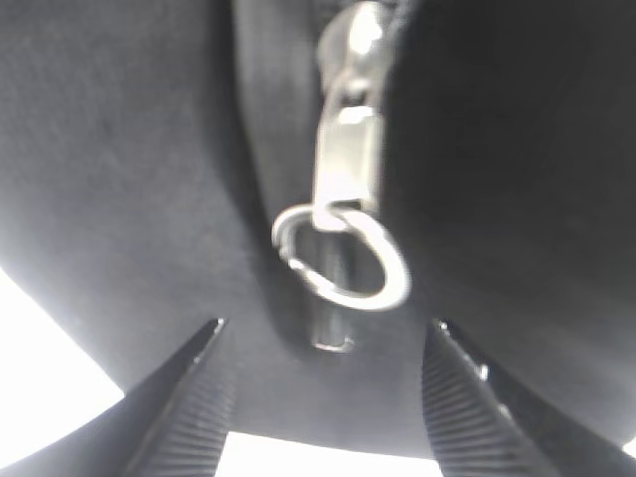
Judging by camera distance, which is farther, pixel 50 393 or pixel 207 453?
pixel 50 393

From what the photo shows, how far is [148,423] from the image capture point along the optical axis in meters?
0.074

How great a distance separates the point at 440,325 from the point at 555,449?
4.5cm

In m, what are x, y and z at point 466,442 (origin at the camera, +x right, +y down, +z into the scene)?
(0.026, 0.039, 0.087)

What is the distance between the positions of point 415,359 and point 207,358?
0.086 meters

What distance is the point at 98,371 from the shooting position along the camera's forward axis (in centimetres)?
19.1

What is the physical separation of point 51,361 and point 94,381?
0.019 metres

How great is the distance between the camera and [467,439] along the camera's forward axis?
8.7 cm

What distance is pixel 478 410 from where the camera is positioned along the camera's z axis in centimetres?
8.2

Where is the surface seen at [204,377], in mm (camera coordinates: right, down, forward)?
(-22, 29, 94)

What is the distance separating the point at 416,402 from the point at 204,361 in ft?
0.331

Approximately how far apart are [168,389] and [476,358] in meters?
0.058

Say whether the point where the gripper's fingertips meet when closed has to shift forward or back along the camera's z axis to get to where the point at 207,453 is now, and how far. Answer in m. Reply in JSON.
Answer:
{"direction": "back", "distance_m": 0.023}

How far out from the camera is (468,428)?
8.7cm

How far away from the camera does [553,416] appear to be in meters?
0.077

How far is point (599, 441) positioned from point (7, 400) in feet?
0.656

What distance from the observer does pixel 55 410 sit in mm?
187

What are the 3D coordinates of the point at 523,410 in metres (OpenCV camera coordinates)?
(0.032, 0.030, 0.078)

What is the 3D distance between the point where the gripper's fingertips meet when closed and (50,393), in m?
0.130

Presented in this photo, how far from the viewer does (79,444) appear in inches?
2.71

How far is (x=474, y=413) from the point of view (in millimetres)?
84
